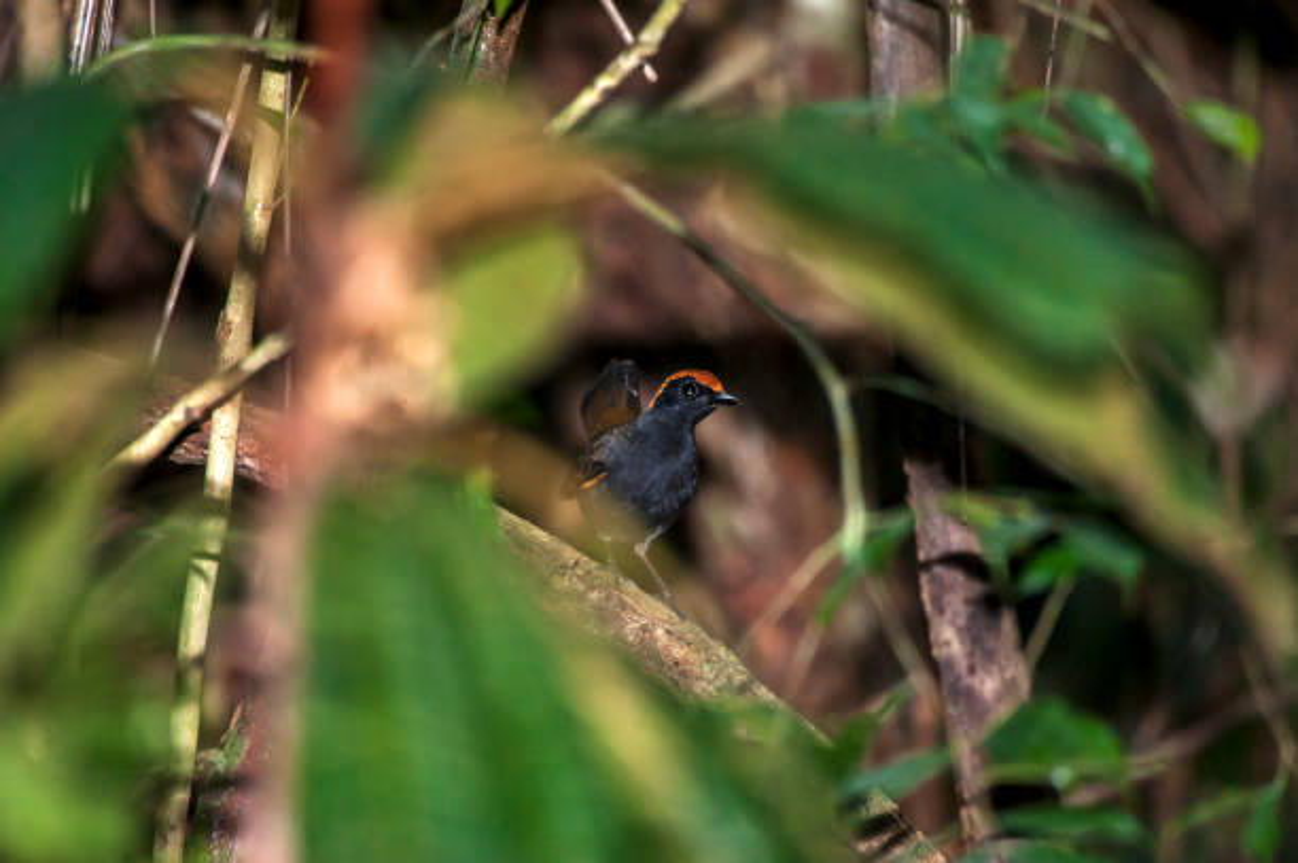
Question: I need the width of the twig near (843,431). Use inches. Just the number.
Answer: 0.3

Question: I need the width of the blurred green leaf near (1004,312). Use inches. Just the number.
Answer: 3.2

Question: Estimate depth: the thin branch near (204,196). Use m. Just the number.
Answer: 1.061

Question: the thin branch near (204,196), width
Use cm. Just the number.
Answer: 0.4

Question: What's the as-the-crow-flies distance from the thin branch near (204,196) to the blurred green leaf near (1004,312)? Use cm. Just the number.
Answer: 60.8

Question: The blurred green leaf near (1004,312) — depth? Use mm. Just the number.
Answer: 544

